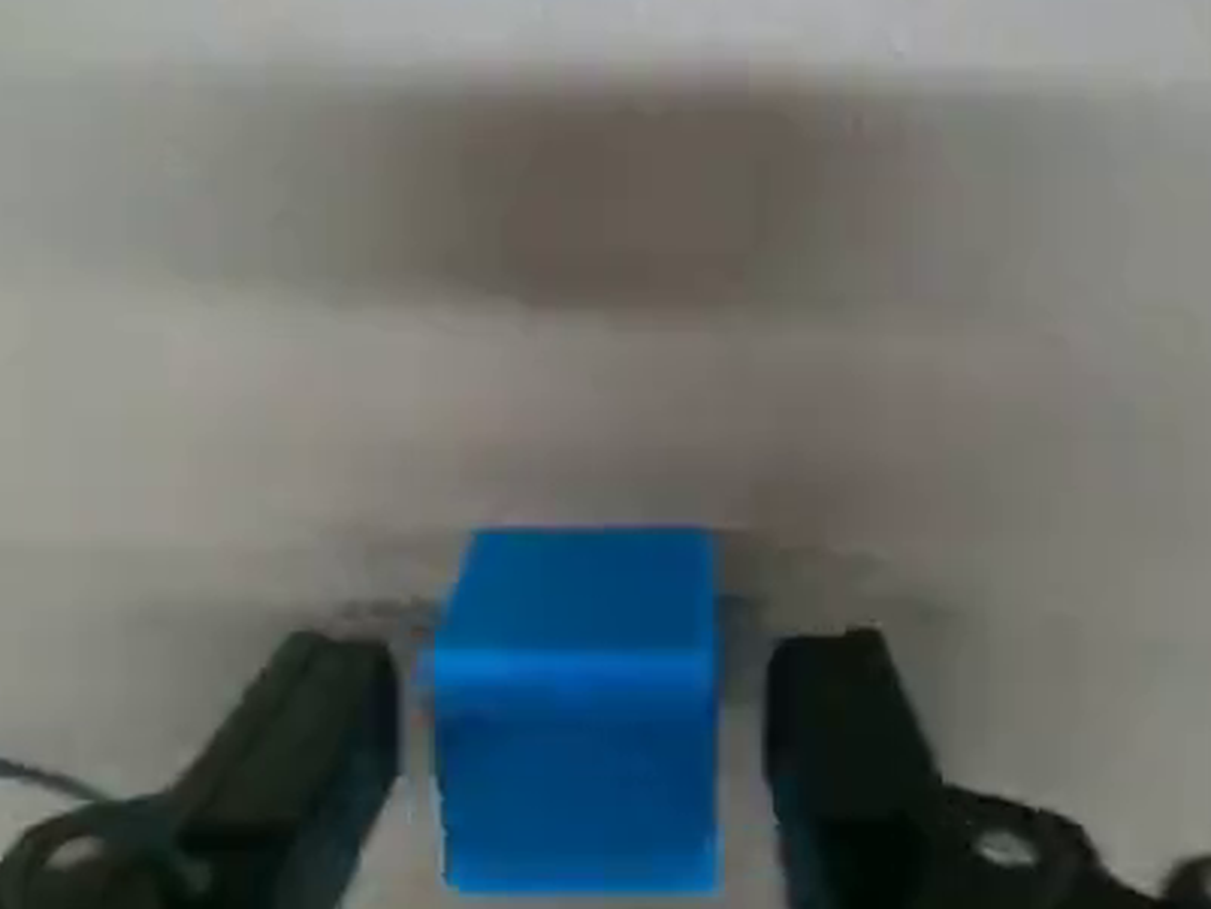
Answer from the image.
- i wonder if the blue magnetic block is wider than 2 centimetres
True or false?
= True.
